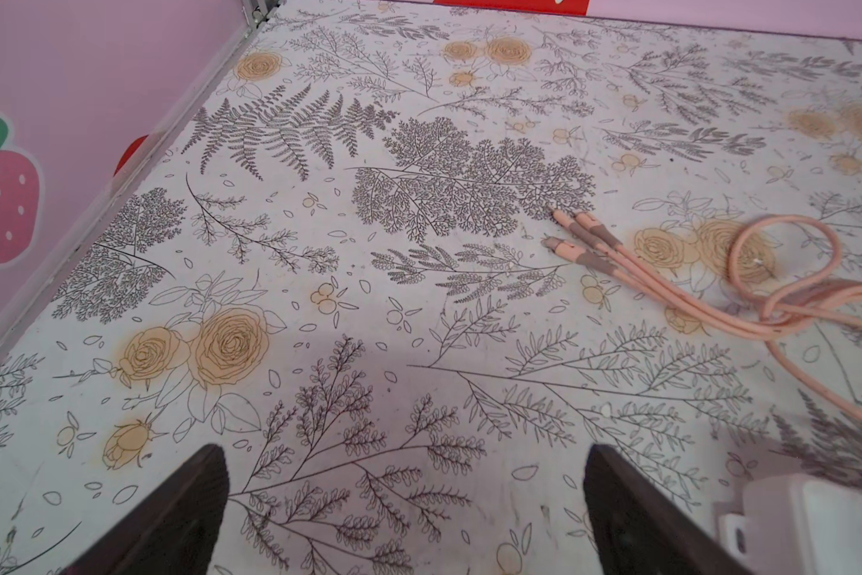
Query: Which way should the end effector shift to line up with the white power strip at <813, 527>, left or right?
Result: Right, judging by the image.
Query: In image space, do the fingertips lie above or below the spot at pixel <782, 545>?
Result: In the image, the fingertips are above the spot at pixel <782, 545>.
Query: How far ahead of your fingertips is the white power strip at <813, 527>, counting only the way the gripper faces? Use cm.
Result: 1.2 centimetres.
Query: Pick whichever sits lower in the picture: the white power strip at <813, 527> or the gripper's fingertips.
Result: The white power strip at <813, 527> is lower in the picture.
